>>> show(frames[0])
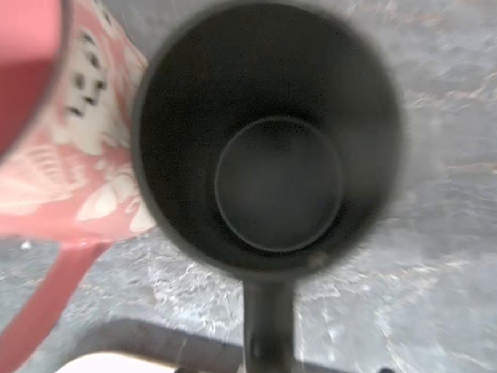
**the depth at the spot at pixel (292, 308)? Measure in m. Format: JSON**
{"answer_m": 0.115}

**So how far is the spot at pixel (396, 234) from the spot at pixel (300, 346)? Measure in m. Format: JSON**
{"answer_m": 0.074}

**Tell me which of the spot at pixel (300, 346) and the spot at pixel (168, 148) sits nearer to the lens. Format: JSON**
{"answer": "spot at pixel (168, 148)"}

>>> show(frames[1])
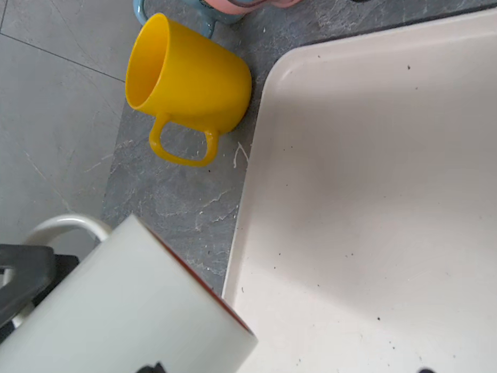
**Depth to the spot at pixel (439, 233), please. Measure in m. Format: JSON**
{"answer_m": 0.200}

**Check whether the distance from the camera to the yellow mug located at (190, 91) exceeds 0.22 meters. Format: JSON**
{"answer": true}

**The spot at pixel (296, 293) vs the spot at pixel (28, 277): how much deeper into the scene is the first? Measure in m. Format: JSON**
{"answer_m": 0.106}

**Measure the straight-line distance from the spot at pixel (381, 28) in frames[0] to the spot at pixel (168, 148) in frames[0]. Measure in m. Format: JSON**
{"answer_m": 0.151}

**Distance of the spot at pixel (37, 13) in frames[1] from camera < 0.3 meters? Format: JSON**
{"answer": false}

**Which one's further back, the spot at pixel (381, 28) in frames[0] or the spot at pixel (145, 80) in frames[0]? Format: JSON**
{"answer": "spot at pixel (381, 28) in frames[0]"}

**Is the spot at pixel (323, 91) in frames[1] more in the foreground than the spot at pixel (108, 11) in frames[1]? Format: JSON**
{"answer": true}

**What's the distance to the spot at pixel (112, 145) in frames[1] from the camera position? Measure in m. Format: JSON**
{"answer_m": 0.718}

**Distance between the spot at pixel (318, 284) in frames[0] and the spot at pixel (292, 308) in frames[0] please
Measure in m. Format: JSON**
{"answer_m": 0.077}

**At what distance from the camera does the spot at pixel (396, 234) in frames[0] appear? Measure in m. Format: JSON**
{"answer_m": 0.186}

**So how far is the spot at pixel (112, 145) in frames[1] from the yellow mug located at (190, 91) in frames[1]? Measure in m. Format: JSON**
{"answer_m": 0.453}

